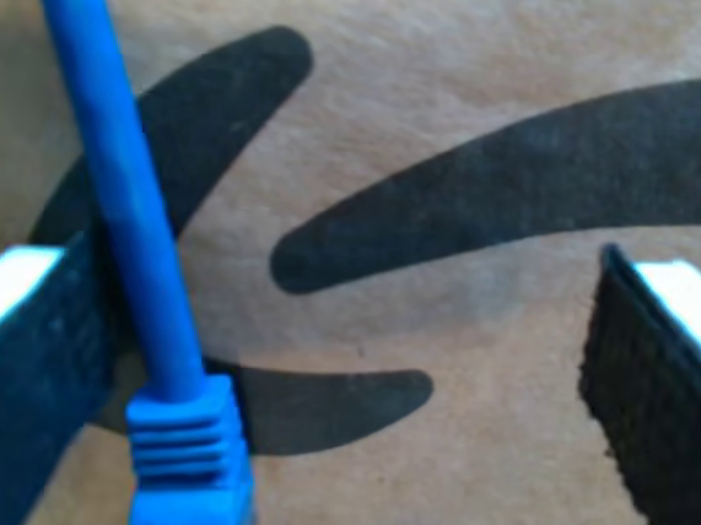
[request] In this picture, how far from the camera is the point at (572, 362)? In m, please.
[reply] 0.109 meters
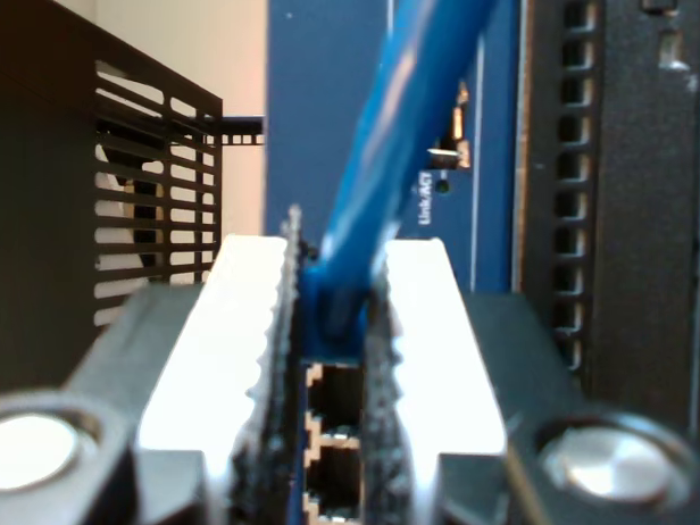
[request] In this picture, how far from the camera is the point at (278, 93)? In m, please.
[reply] 0.127 meters
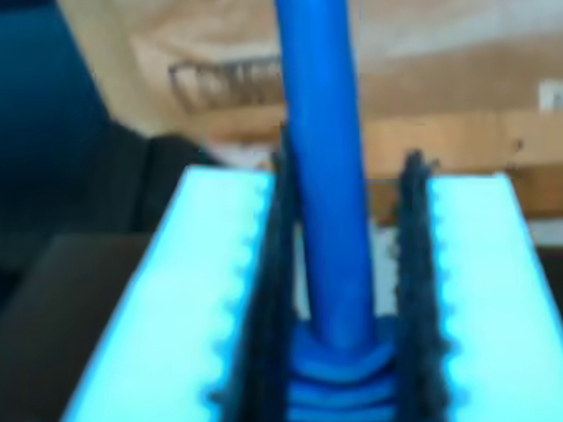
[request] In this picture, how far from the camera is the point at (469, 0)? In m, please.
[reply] 0.443 meters
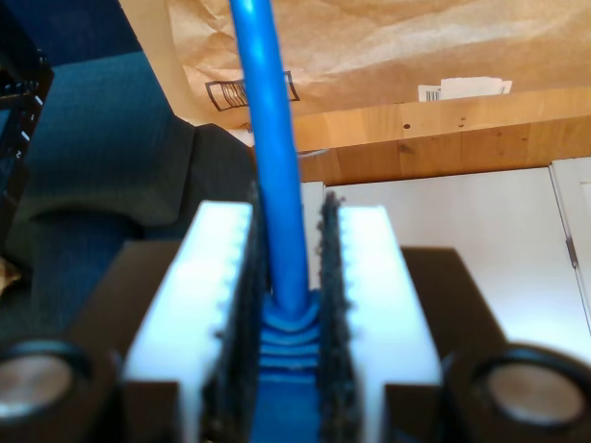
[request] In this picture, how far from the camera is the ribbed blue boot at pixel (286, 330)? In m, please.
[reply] 0.120 meters
